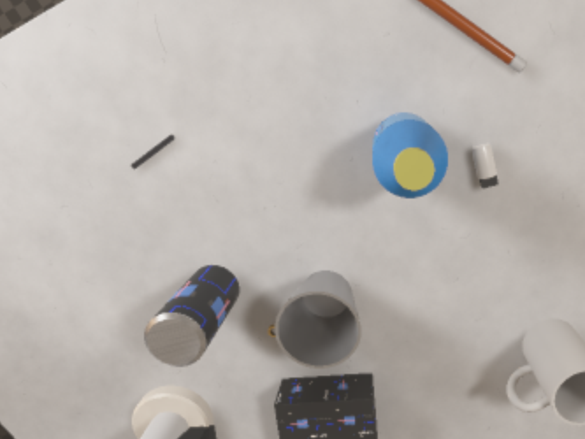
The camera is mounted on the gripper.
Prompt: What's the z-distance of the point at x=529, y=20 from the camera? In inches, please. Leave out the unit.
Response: 20

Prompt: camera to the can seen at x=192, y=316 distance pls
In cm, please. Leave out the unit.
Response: 48

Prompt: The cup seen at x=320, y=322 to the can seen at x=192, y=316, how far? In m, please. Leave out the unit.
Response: 0.16

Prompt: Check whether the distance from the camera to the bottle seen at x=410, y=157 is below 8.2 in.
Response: no

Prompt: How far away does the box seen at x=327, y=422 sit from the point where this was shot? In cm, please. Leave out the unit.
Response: 57

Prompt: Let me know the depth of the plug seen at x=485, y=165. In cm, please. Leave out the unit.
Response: 52

